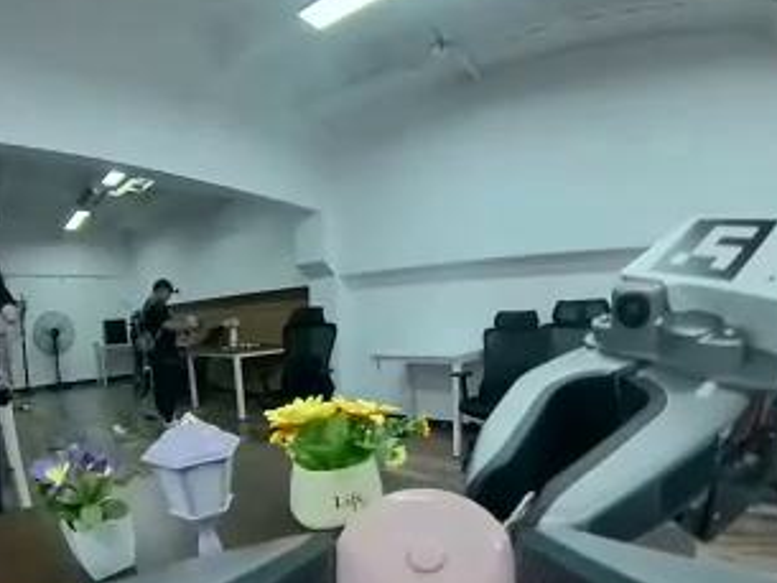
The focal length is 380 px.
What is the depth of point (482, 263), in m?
2.93
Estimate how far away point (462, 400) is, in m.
2.43
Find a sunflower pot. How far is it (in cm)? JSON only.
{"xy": [327, 497], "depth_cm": 44.4}
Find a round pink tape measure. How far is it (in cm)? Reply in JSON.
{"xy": [421, 566], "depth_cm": 8.5}
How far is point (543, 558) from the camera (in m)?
0.08
